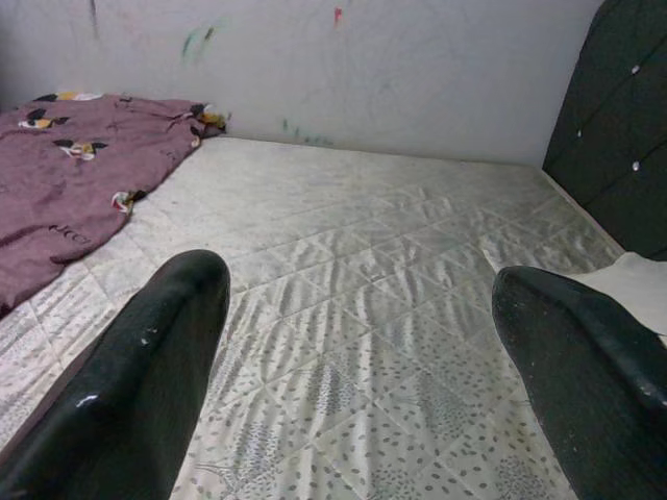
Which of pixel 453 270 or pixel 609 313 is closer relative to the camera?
pixel 609 313

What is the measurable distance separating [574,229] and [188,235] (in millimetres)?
882

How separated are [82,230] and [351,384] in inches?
23.50

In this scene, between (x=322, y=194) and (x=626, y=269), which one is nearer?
(x=626, y=269)

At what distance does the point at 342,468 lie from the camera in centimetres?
46.1

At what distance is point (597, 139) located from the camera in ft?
3.508

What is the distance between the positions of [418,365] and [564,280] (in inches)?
21.58

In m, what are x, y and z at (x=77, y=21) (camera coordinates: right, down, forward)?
(-0.792, -0.693, 1.271)

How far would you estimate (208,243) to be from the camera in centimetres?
83.0

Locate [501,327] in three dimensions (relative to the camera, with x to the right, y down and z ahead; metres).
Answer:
(0.038, 0.018, 0.100)

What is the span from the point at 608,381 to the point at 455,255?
0.830 m

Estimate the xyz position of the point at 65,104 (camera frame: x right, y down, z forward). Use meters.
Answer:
(-0.852, -0.453, 1.304)

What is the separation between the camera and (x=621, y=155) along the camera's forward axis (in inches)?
38.39

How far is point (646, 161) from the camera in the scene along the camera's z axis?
89.9 cm

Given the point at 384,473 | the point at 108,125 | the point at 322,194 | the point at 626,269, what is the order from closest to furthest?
the point at 384,473, the point at 626,269, the point at 322,194, the point at 108,125

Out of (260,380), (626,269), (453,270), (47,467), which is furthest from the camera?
(453,270)

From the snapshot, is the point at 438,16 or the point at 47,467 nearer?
the point at 47,467

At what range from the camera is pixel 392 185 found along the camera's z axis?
1.150 metres

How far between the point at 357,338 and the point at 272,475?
0.240m

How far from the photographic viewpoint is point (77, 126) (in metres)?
1.221

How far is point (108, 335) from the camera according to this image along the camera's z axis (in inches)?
2.60

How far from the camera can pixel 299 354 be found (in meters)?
0.597

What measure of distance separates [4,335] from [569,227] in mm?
1121
